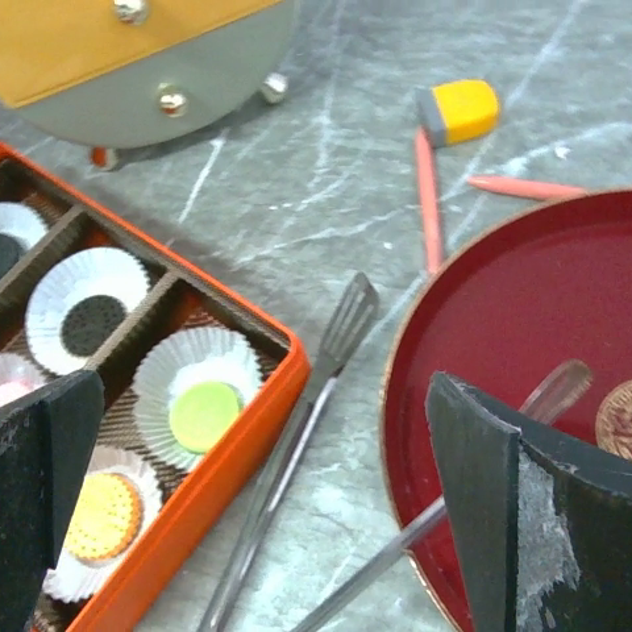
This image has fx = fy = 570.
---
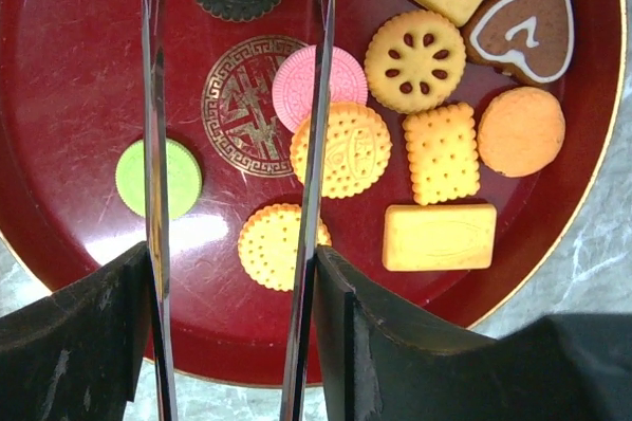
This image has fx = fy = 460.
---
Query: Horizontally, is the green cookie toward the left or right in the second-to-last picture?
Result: left
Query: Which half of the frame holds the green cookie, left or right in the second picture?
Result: left
